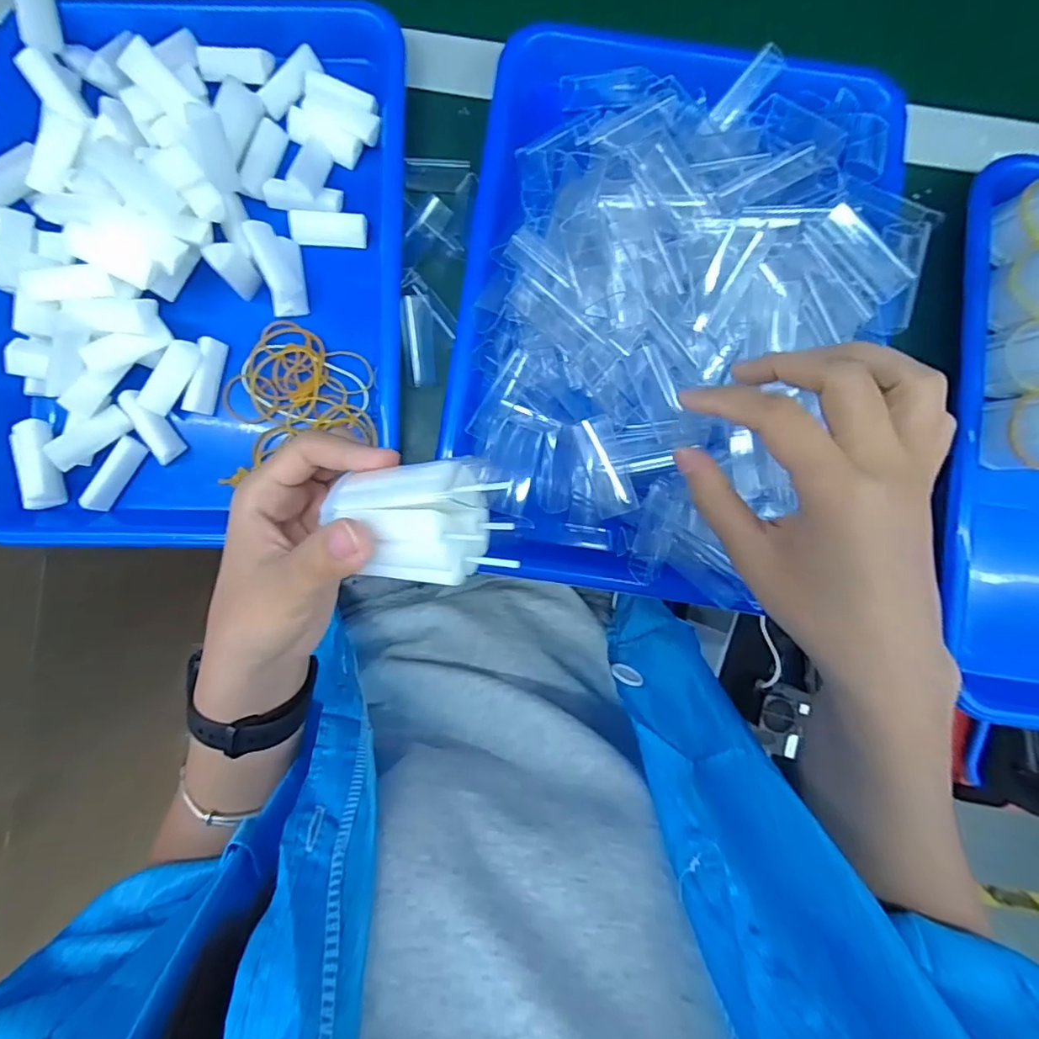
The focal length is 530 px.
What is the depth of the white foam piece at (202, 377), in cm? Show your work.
Edges: (216, 339), (196, 414)
Physical size: about 4.7 cm
Apparent size = sqrt((216 - 196)^2 + (414 - 339)^2) = 78 px
Distance = focal length * physical size / apparent size = 530 * 4.7 / 78 = 31.9 cm
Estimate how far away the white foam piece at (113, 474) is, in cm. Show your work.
Edges: (137, 440), (90, 511)
Physical size: about 5.1 cm
Apparent size = sqrt((137 - 90)^2 + (511 - 440)^2) = 85 px
Distance = focal length * physical size / apparent size = 530 * 5.1 / 85 = 31.8 cm
